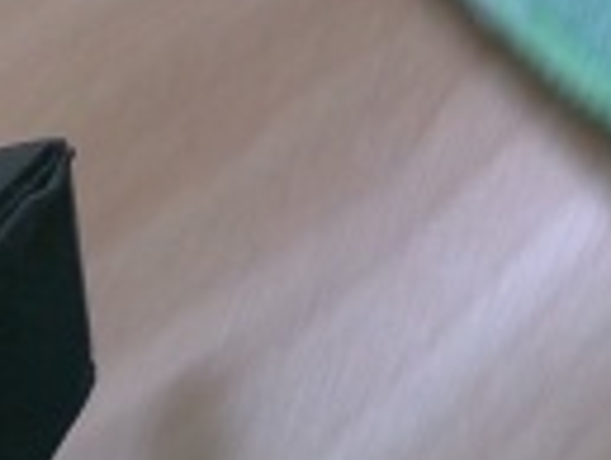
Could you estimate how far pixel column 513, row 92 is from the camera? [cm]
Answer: Approximately 13.8 cm.
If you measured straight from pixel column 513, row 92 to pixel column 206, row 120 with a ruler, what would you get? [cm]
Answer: About 4.2 cm, straight-line.
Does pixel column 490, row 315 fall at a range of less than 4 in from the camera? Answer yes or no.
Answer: no
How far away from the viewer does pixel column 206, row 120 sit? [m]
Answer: Depth: 0.143 m.
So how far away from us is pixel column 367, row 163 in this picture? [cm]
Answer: 13.7 cm, roughly.
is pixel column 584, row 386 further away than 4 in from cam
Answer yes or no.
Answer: yes
